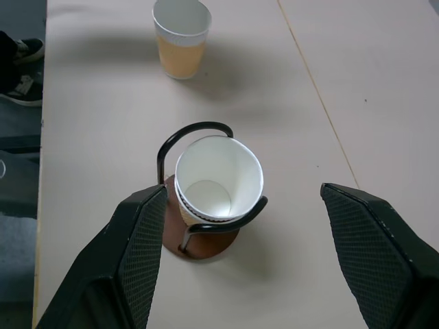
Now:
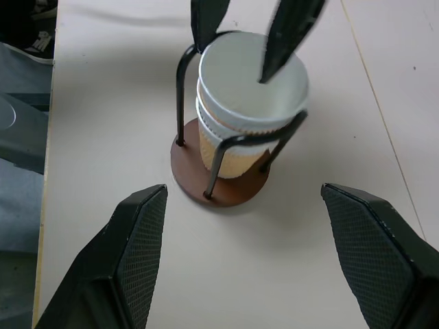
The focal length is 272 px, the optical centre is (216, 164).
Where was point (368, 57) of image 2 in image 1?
[326, 95]
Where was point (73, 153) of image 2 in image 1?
[65, 207]
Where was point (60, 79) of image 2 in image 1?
[50, 139]
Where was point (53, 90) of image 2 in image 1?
[44, 149]
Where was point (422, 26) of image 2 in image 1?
[369, 65]
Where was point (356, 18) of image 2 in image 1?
[313, 61]
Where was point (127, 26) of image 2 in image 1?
[110, 85]
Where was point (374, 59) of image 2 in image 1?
[332, 97]
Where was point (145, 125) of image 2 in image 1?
[130, 175]
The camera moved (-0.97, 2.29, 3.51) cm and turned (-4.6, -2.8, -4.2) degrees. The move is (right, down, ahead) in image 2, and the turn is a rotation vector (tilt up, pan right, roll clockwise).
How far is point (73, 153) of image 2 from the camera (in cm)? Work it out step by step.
Same point in image 1: (65, 207)
Lens distortion: small
With the camera's turn undone = (65, 207) rotated by (4.6, 2.8, 4.2) degrees = (81, 174)
Disparity in y = 174 - 153 = 21 px
Pixels from centre = 174 - 164 = 10 px
Depth = (focal length * move down - pixels from centre * move ahead) / disparity = (272 * 2.29 - 10 * 3.51) / 21 = (622.88 - 35.1) / 21 = 587.78 / 21 = 28.0 cm
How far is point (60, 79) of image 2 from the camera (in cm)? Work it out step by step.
Same point in image 1: (50, 139)
Lens distortion: small
With the camera's turn undone = (50, 139) rotated by (4.6, 2.8, 4.2) degrees = (69, 106)
Disparity in y = 106 - 79 = 27 px
Pixels from centre = 106 - 164 = -58 px
Depth = (focal length * move down - pixels from centre * move ahead) / disparity = (272 * 2.29 - (-58) * 3.51) / 27 = (622.88 - (-203.58)) / 27 = 826.46 / 27 = 30.6 cm
